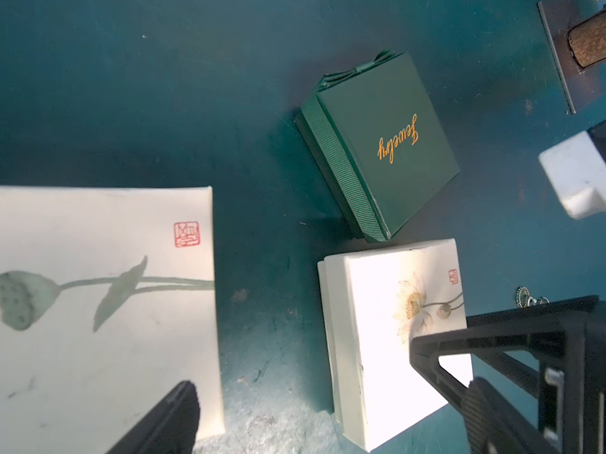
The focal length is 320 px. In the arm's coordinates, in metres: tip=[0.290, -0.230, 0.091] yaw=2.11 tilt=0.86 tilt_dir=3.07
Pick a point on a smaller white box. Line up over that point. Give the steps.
Smaller white box: pixel (391, 293)
Spot straight below the gripper: (247, 335)
Gap right in the image: about 0.062 m
Gap up in the image: about 0.018 m
Image right, in the arm's axes = (cos(yaw), sin(yaw)) = (cos(2.11), sin(2.11)) = (-0.513, 0.858)
Image up, in the arm's axes = (-sin(yaw), cos(yaw)) = (-0.858, -0.513)
Move = gap right * image right + gap up * image up = 0.062 * (-0.513, 0.858) + 0.018 * (-0.858, -0.513) = (-0.047, 0.044) m
Target = tip + move = (0.290, -0.230) + (-0.047, 0.044) = (0.243, -0.186) m
Length of the move = sqrt((-0.047)^2 + 0.044^2) = 0.064 m
Lined up already (within 0.02 m)? 0.064 >= 0.02, so no
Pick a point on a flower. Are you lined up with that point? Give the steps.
Flower: pixel (410, 314)
Spot straight below the gripper: (247, 335)
Gap right in the image: about 0.075 m
Gap up in the image: about 0.007 m
Image right, in the arm's axes = (cos(yaw), sin(yaw)) = (cos(2.11), sin(2.11)) = (-0.513, 0.858)
Image up, in the arm's axes = (-sin(yaw), cos(yaw)) = (-0.858, -0.513)
Move = gap right * image right + gap up * image up = 0.075 * (-0.513, 0.858) + 0.007 * (-0.858, -0.513) = (-0.044, 0.061) m
Target = tip + move = (0.290, -0.230) + (-0.044, 0.061) = (0.246, -0.169) m
Length of the move = sqrt((-0.044)^2 + 0.061^2) = 0.075 m
Lined up (within 0.02 m)? 0.075 >= 0.02, so no
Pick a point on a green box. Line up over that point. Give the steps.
Green box: pixel (367, 120)
Spot straight below the gripper: (247, 335)
Gap right in the image: about 0.048 m
Gap up in the image: about 0.104 m
Image right, in the arm's axes = (cos(yaw), sin(yaw)) = (cos(2.11), sin(2.11)) = (-0.513, 0.858)
Image up, in the arm's axes = (-sin(yaw), cos(yaw)) = (-0.858, -0.513)
Move = gap right * image right + gap up * image up = 0.048 * (-0.513, 0.858) + 0.104 * (-0.858, -0.513) = (-0.114, -0.012) m
Target = tip + move = (0.290, -0.230) + (-0.114, -0.012) = (0.176, -0.242) m
Length of the move = sqrt((-0.114)^2 + (-0.012)^2) = 0.115 m
Lined up already (within 0.02 m)? 0.115 >= 0.02, so no
